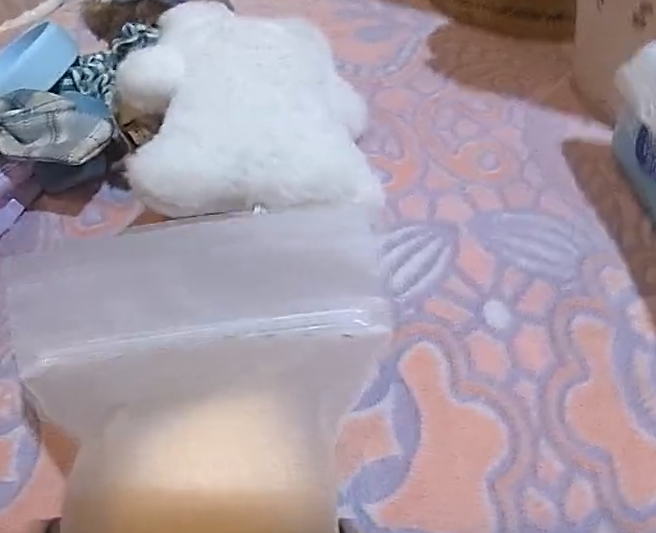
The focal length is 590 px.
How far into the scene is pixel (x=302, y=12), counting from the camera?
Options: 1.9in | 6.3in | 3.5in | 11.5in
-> 11.5in
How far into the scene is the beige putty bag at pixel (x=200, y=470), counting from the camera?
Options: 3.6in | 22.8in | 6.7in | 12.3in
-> 3.6in
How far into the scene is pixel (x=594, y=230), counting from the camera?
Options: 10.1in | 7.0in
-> 7.0in
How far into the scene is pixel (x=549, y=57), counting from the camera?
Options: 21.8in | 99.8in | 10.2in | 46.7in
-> 10.2in
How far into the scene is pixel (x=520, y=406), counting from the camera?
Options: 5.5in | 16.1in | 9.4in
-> 5.5in
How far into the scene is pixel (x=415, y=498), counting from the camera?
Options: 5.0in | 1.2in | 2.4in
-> 5.0in
